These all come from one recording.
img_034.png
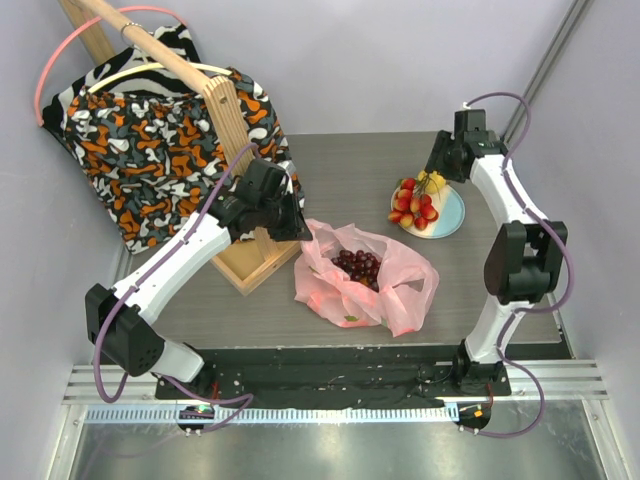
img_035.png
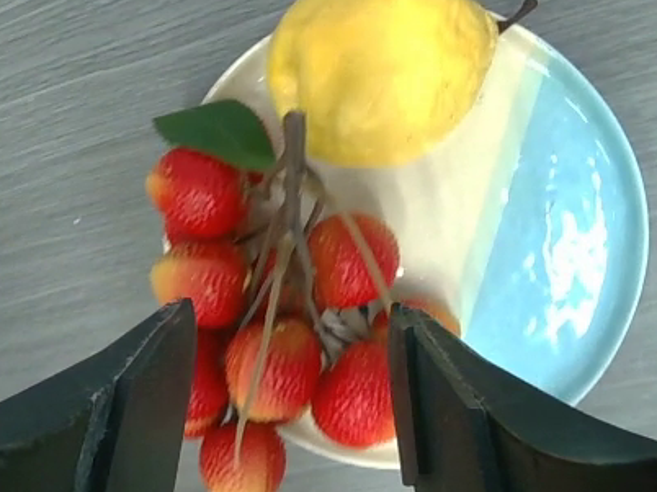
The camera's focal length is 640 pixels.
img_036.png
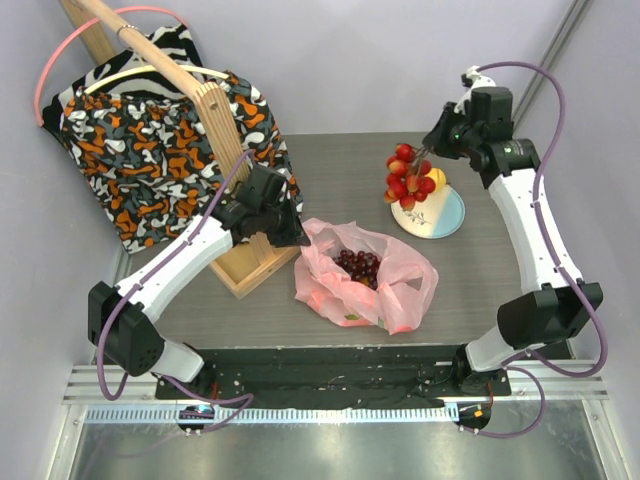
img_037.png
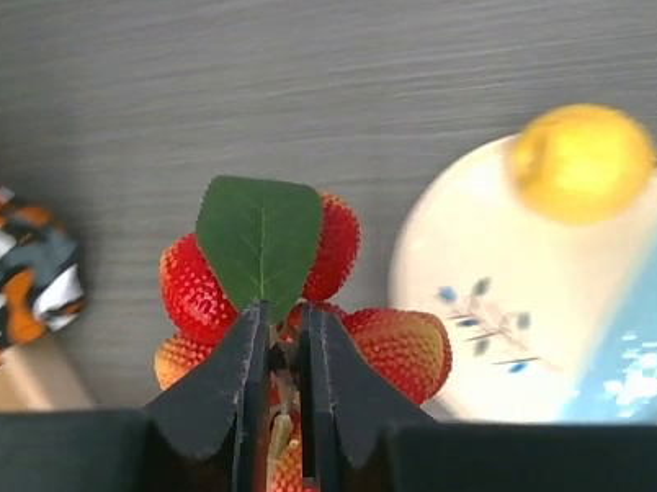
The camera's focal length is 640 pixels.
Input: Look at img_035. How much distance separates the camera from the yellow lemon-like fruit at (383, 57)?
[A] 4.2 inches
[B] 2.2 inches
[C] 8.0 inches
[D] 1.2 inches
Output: C
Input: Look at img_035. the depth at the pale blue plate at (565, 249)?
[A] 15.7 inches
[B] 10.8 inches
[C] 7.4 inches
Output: B
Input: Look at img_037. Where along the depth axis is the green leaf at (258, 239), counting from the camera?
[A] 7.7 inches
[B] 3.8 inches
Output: A
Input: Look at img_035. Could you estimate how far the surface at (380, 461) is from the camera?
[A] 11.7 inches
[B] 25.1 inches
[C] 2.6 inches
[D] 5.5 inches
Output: A
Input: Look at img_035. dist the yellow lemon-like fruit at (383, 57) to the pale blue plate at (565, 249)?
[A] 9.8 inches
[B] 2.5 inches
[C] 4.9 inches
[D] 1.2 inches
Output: C
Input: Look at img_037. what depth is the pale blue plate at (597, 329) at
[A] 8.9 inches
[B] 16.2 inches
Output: B
